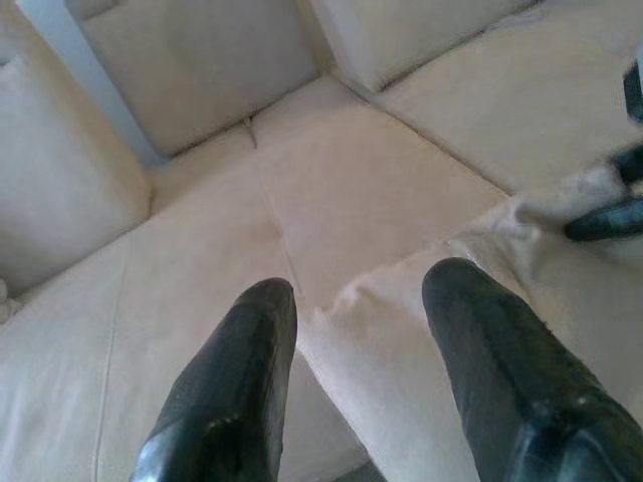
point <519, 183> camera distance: 531 mm
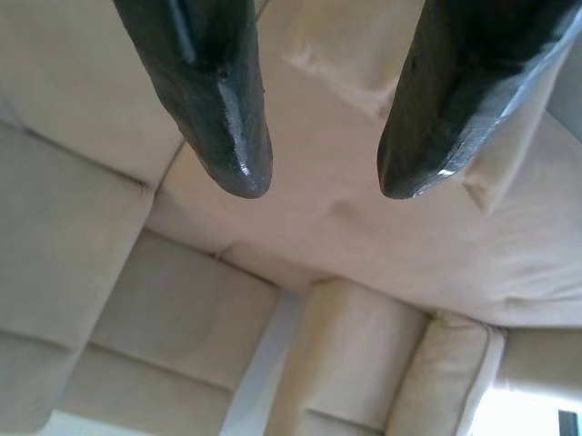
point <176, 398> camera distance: 888 mm
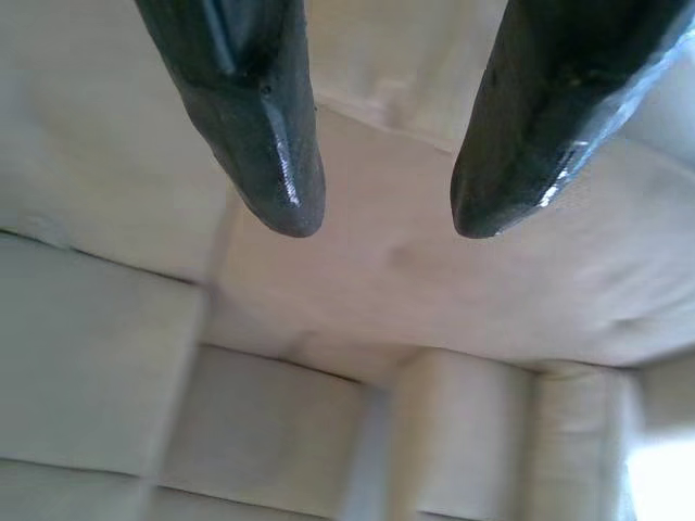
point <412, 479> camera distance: 861 mm
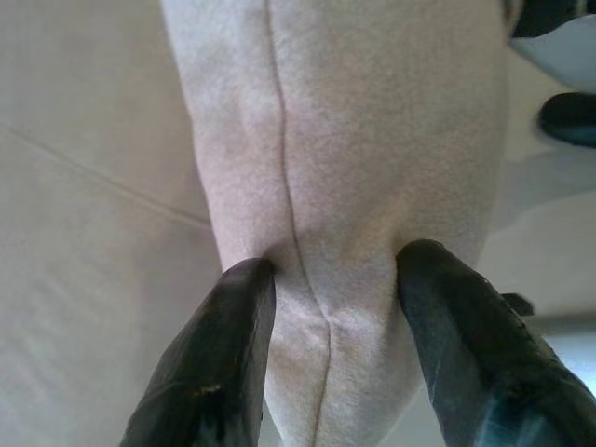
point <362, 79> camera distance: 78 mm
